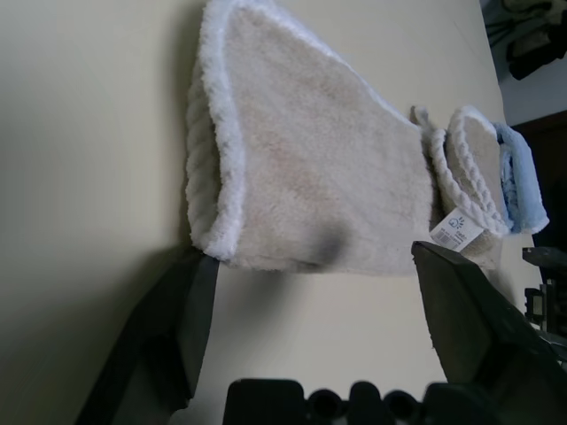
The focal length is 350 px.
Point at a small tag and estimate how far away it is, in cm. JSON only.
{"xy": [458, 230], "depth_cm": 27.1}
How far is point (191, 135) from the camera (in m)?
0.128
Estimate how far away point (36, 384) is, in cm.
8.4
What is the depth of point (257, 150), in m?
0.139
